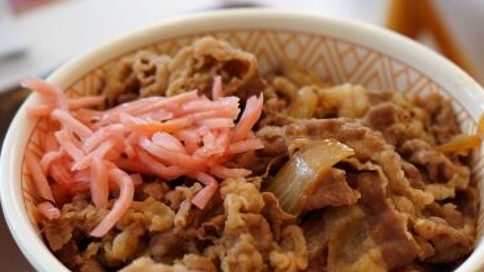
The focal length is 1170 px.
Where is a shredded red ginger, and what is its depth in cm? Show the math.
Pixel: (135, 144)
Edges: (25, 157), (253, 134)
Size in the image = sqrt((253 - 25)^2 + (157 - 134)^2) = 229 px
Actual size: about 6.8 cm
Depth = focal length * actual size / size in the image = 1170 * 6.8 / 229 = 34.7 cm
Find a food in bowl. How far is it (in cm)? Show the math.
Pixel: (253, 190)
Edges: (25, 166), (476, 209)
Size in the image = sqrt((476 - 25)^2 + (209 - 166)^2) = 453 px
Actual size: about 13.2 cm
Depth = focal length * actual size / size in the image = 1170 * 13.2 / 453 = 34.1 cm
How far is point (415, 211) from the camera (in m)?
0.346
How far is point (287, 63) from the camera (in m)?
0.406
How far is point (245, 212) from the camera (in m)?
0.325
